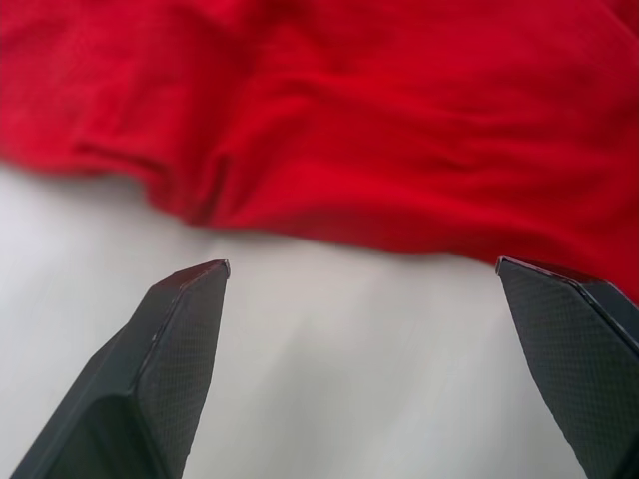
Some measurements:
(1) Tell me the distance from the viewpoint to pixel (545, 275). Measure in centimetres. Write numbers in words.
Solution: eight centimetres
(2) which is nearer, pixel (344, 269) or pixel (168, 325)
Solution: pixel (168, 325)
(3) Which lies at the greater depth: pixel (538, 342) or pixel (363, 417)?
Solution: pixel (363, 417)
(4) I want to know how far pixel (611, 336) is from the camera. Measure in centimetres. Write numbers in words.
Solution: six centimetres
(5) Estimate the distance between the camera and pixel (186, 397). Measure in centimetres. Write numbers in words.
Solution: seven centimetres
(6) How long would a straight line from pixel (363, 417) to pixel (545, 275) be? Measure in centimetres. Write numbers in words.
Solution: seven centimetres
